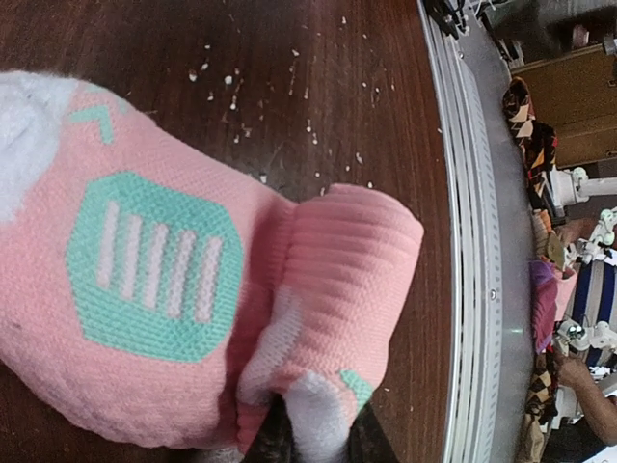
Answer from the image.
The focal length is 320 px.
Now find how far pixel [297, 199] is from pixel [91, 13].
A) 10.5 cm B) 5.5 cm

A)

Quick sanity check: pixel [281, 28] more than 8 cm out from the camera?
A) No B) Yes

B)

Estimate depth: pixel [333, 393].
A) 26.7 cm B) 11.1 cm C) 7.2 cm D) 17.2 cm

C)

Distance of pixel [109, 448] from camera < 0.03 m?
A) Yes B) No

B)

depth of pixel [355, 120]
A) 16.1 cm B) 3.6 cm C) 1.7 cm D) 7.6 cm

A)

